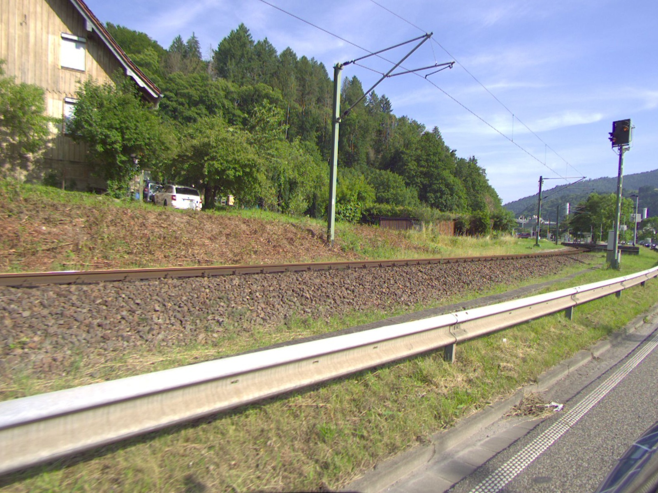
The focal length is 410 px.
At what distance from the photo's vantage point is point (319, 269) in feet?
28.3

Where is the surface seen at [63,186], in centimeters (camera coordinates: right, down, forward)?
(-1121, -244, 1695)

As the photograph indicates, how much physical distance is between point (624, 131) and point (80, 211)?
21075 millimetres

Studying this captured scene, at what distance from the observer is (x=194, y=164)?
2076 centimetres

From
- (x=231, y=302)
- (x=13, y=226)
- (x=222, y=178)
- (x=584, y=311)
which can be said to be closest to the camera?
(x=231, y=302)

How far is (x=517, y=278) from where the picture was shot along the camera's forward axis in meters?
12.7

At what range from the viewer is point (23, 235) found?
984 cm

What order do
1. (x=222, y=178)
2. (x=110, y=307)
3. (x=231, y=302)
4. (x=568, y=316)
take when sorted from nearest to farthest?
1. (x=110, y=307)
2. (x=231, y=302)
3. (x=568, y=316)
4. (x=222, y=178)

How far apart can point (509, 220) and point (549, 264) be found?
4429cm

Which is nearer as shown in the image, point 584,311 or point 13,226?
point 584,311

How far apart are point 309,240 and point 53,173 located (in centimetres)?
1109

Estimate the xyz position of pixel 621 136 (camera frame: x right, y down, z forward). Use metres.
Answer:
(12.51, -4.55, 17.80)

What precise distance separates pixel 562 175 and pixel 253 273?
44210 millimetres

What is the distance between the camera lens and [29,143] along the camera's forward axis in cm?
1585

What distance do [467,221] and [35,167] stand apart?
44.3m

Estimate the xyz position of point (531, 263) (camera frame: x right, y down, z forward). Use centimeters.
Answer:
(776, 65, 1591)

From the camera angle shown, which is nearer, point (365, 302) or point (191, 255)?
point (365, 302)

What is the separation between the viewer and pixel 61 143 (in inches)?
663

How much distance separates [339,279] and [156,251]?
19.5 feet

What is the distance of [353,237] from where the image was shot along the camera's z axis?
61.9ft

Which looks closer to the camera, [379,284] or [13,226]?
[379,284]

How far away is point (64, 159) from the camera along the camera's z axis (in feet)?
55.6

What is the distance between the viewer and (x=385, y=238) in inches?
812
